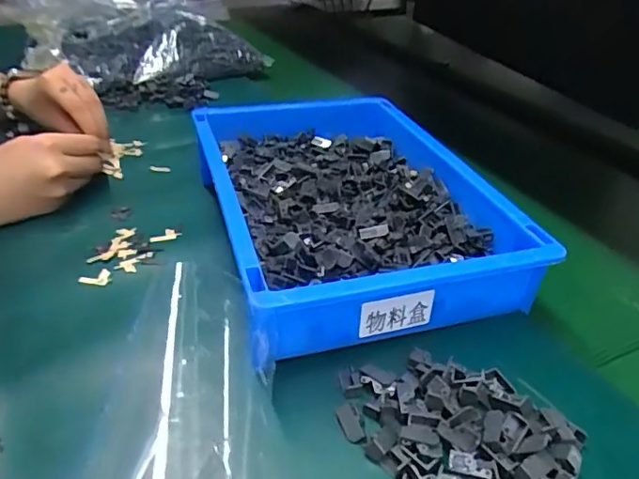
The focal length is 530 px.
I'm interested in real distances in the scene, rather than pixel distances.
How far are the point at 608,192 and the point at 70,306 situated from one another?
0.622 metres

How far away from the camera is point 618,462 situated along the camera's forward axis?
27.8cm

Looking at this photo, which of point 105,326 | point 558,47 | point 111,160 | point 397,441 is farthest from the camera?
point 558,47

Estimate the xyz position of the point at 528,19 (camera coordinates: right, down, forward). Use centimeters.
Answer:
(28.2, -29.8, 71.2)

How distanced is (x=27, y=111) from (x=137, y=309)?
35.0 centimetres

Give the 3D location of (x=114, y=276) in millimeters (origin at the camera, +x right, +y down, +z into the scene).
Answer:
(-164, 30, 421)

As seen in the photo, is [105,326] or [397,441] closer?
[397,441]

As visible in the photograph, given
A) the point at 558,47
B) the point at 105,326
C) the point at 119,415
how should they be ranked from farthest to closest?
the point at 558,47 > the point at 105,326 > the point at 119,415

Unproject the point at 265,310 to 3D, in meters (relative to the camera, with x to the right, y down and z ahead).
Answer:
(-0.030, 0.039, 0.290)

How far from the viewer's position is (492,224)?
0.398 metres

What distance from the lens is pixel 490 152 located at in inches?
30.25

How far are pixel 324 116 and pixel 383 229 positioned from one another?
20.7cm

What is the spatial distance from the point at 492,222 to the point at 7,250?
40.5cm

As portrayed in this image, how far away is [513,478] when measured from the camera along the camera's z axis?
26.7 centimetres

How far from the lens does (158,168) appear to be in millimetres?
573

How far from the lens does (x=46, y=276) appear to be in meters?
0.423

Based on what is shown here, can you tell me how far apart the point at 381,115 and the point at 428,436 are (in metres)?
0.347

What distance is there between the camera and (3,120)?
66.8 cm

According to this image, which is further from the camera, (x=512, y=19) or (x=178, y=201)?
(x=512, y=19)

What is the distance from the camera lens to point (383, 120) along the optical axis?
1.777 feet

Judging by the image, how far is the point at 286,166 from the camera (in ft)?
1.586

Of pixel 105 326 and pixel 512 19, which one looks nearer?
pixel 105 326

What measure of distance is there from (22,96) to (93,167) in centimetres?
16.9
